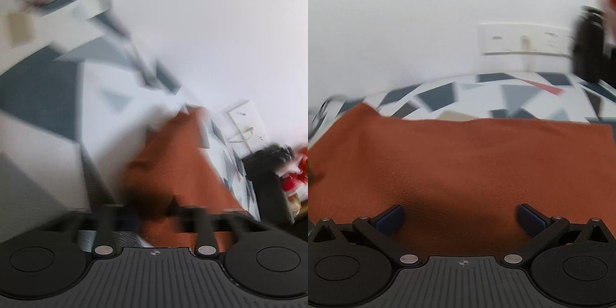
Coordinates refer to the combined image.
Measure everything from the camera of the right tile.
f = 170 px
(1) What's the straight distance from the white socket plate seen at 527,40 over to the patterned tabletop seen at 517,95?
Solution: The distance separating the white socket plate seen at 527,40 and the patterned tabletop seen at 517,95 is roughly 21.7 cm.
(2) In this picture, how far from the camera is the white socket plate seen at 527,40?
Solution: The white socket plate seen at 527,40 is at a depth of 41.6 cm.
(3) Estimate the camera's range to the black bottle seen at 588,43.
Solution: The black bottle seen at 588,43 appears at a camera distance of 33.9 cm.
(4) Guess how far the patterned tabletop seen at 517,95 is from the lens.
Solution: Seen from the camera, the patterned tabletop seen at 517,95 lies at a depth of 36.8 cm.
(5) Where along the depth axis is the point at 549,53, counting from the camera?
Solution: The z-distance from the camera to the point at 549,53 is 43.4 cm.
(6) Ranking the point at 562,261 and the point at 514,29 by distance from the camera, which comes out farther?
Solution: In terms of distance to the camera, between the point at 562,261 and the point at 514,29 the larger belongs to the point at 514,29.
